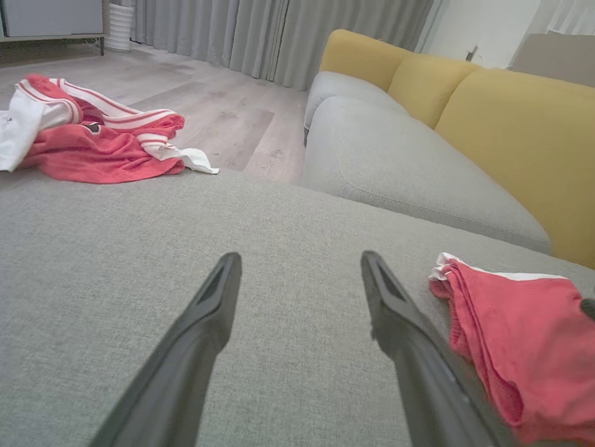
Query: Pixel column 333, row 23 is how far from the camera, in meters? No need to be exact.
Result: ~3.26 meters
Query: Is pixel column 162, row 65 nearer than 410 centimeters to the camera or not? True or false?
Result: true
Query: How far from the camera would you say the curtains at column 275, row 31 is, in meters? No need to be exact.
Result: ~3.32 meters
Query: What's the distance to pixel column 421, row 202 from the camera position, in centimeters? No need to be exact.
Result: ~63 centimeters
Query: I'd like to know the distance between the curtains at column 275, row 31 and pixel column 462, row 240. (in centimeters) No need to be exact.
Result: ~360 centimeters
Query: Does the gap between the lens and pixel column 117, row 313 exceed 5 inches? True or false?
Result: true
